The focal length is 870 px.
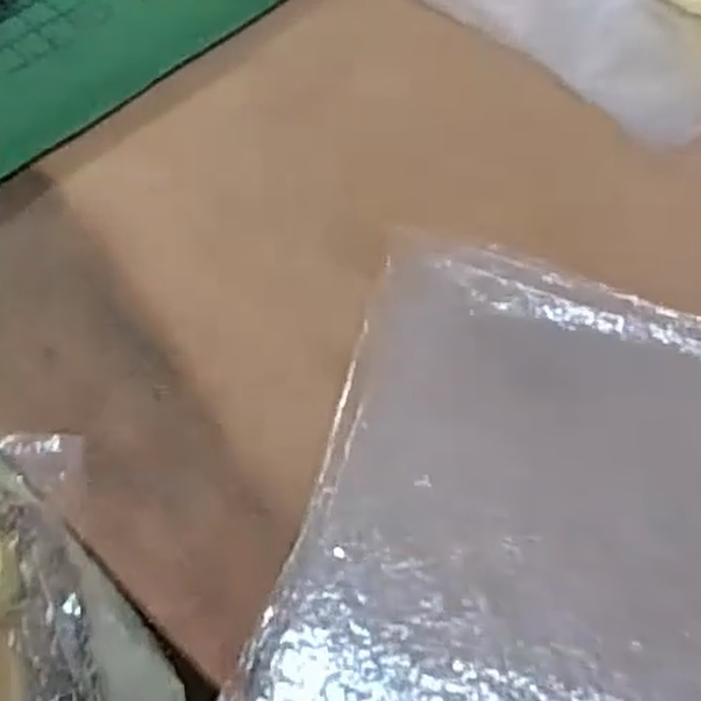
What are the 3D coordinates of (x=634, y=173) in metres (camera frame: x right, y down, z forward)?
(0.221, -0.144, 0.738)

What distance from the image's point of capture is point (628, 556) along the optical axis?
0.557m

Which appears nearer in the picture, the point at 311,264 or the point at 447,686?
the point at 447,686

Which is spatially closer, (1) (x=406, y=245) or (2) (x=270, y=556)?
(2) (x=270, y=556)

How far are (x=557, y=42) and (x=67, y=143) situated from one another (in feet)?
1.402

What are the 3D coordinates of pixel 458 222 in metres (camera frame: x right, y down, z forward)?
(0.084, -0.107, 0.739)

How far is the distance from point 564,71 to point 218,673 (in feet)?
1.825

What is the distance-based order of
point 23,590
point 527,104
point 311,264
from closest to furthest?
point 23,590 → point 311,264 → point 527,104

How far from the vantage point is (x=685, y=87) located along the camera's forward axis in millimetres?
759

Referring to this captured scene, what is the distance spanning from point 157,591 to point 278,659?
80 millimetres

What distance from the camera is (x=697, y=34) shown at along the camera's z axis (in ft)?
2.590

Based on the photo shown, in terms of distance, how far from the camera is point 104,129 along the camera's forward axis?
2.086 feet

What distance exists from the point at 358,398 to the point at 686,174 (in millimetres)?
352

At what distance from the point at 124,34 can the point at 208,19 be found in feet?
0.240

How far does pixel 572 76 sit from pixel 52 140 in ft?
1.425

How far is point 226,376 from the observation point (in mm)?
571

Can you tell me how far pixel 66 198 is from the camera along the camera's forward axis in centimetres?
61.7

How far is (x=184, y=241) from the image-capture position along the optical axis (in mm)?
609

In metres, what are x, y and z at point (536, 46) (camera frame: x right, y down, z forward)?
(0.155, -0.263, 0.774)

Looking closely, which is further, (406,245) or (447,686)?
(406,245)

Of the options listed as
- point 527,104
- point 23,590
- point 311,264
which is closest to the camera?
point 23,590

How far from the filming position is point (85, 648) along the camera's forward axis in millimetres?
499

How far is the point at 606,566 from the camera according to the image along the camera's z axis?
55.3 centimetres
